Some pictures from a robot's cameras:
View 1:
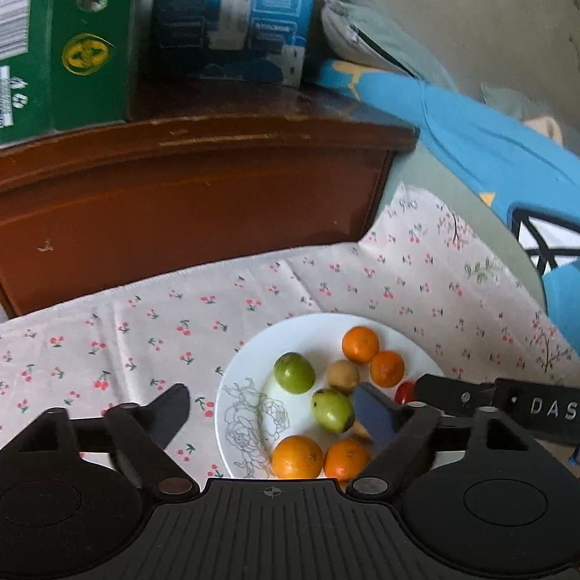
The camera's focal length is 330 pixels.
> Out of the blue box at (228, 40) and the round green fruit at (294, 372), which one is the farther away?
the blue box
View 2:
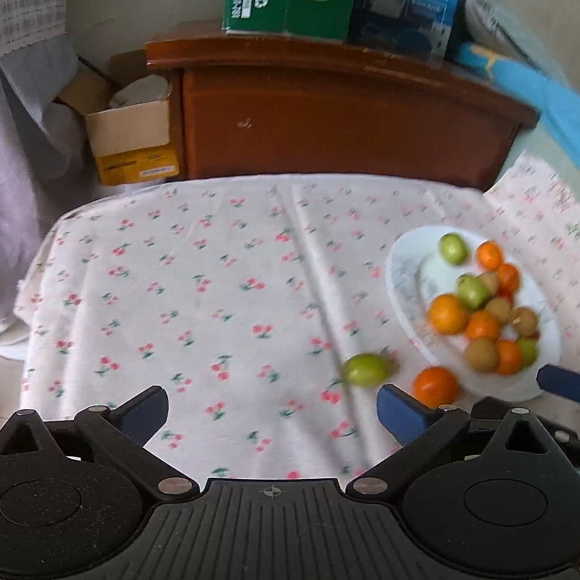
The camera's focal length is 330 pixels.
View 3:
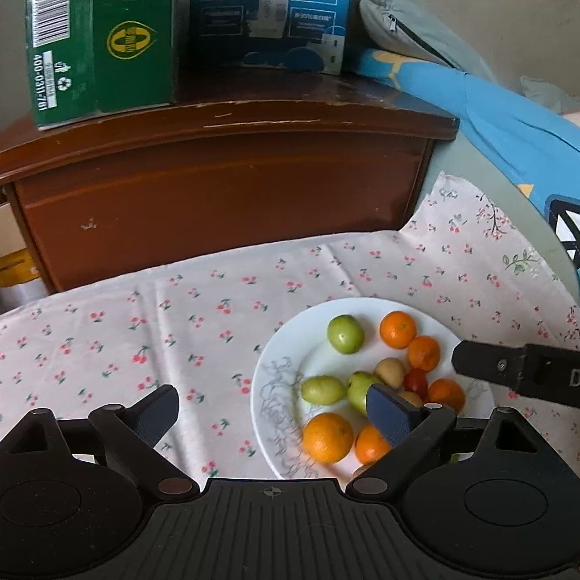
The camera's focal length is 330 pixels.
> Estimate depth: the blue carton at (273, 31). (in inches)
14.2 in
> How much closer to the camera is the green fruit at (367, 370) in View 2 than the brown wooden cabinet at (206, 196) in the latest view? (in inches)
3.3 in
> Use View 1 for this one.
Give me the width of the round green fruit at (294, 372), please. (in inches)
1.4 in
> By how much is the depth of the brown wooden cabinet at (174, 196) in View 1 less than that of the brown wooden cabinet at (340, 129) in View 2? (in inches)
2.1 in
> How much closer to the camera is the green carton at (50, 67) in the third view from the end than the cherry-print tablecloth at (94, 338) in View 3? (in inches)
5.1 in
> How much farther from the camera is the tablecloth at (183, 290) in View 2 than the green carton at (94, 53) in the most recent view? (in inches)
4.2 in
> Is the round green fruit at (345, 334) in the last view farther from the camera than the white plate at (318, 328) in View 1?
nope
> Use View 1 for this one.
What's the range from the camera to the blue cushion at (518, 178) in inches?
9.3 in
